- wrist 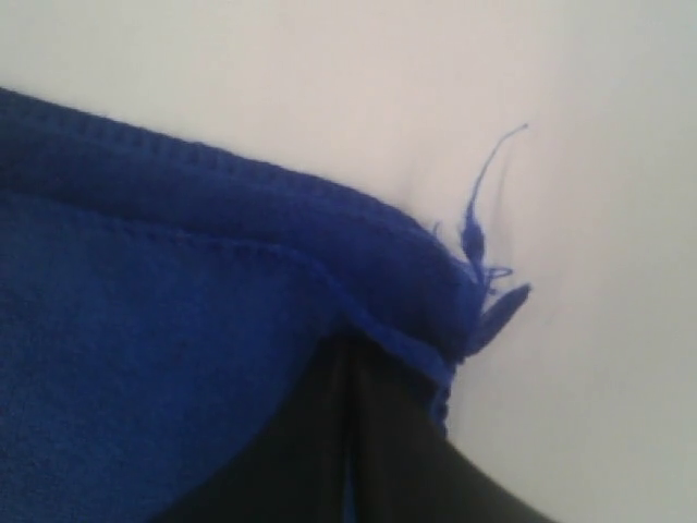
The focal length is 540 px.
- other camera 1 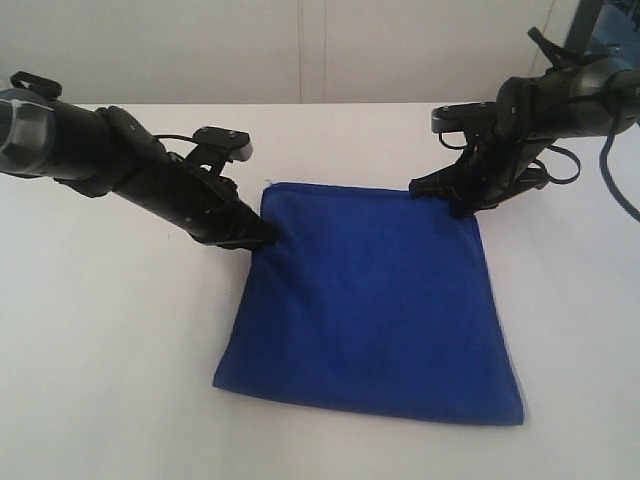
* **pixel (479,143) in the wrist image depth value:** 5 inches
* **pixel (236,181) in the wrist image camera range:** 5 inches
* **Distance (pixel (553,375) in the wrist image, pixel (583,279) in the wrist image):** 1 inch
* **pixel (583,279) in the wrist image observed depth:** 5 inches
